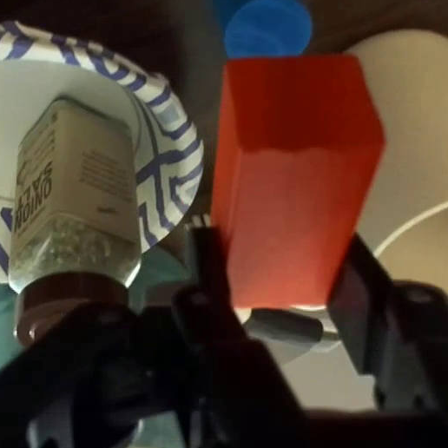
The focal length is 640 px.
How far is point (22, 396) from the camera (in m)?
0.10
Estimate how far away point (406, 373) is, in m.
0.11
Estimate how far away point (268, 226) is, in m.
0.15
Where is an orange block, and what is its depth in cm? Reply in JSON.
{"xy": [301, 136], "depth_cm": 13.4}
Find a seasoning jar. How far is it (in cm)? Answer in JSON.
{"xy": [74, 240], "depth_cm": 23.8}
